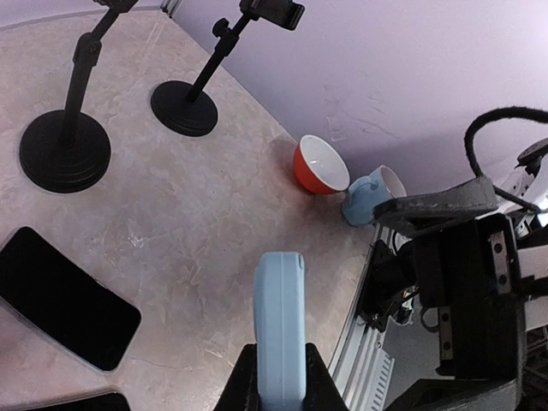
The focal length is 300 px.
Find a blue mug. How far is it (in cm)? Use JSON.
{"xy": [373, 188], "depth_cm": 50.0}
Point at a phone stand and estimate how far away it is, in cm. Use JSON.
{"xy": [181, 104], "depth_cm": 42.4}
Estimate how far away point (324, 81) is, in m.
0.600
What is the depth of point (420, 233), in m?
0.179
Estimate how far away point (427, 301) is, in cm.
18.0
